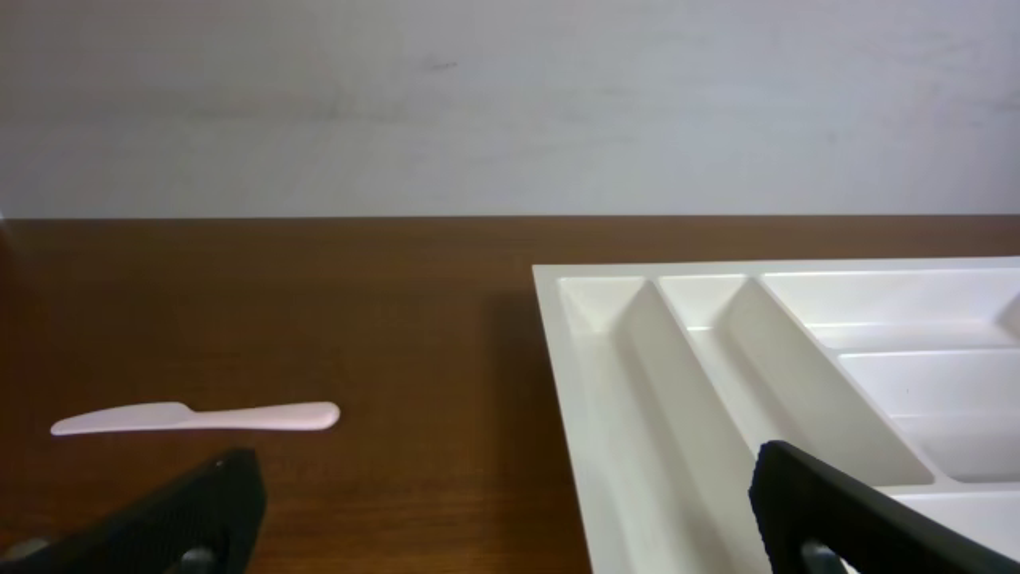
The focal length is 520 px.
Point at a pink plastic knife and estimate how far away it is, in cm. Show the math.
Pixel: (190, 418)
Opposite edges: (61, 420), (339, 413)
Apparent size = √((339 - 61)² + (420 - 413)²) = 278 px
Physical size ≈ 17.7 cm
Distance = focal length · physical size / apparent size = 520 · 17.7 / 278 = 33.1 cm
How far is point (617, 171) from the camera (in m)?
0.59
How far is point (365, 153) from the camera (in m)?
0.57
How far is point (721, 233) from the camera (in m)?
0.58
